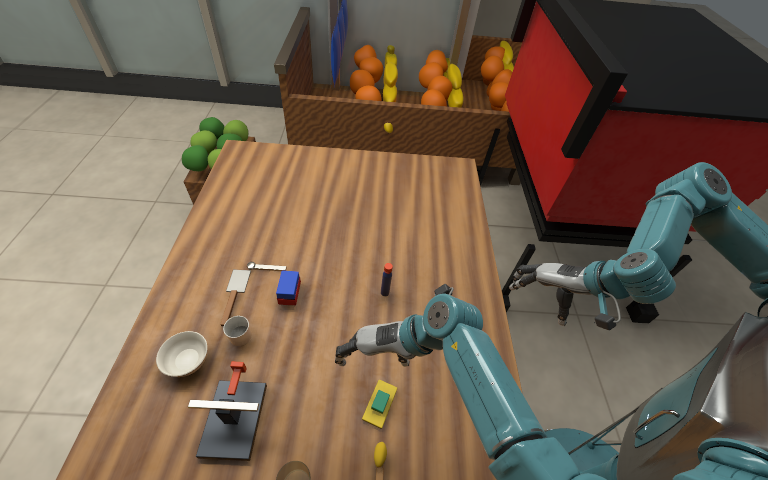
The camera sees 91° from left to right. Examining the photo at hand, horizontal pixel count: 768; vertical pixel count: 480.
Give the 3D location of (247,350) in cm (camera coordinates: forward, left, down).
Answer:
(96.5, 34.5, 28.0)

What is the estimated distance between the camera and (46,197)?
2246mm

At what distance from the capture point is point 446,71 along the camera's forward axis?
267.3 centimetres

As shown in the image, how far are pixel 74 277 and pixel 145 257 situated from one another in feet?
1.059

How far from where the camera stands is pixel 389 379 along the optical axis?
37.14 inches

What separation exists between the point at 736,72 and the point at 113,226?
2.913 m

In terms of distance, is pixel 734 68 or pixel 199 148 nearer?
pixel 734 68

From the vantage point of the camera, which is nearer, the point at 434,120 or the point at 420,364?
the point at 420,364

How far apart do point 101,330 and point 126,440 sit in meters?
1.189

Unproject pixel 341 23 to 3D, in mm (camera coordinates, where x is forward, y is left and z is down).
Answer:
(2230, 249, -1267)

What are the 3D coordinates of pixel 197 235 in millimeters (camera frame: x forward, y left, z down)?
(1192, 583, -14)

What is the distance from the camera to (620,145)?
4.072ft

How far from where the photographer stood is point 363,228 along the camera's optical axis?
4.140 feet

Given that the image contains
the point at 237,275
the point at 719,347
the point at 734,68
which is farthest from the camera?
the point at 734,68

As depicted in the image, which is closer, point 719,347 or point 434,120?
point 719,347

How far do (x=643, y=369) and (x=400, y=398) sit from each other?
1.517 metres

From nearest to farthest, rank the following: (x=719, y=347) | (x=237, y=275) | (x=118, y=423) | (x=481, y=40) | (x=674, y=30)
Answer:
(x=719, y=347) → (x=118, y=423) → (x=237, y=275) → (x=674, y=30) → (x=481, y=40)

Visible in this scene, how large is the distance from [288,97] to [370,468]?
1903 millimetres

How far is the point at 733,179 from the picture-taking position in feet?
4.377

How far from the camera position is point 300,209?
1.297 m

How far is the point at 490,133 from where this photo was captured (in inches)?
89.25

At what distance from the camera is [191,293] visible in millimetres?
1058

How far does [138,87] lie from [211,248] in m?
2.543
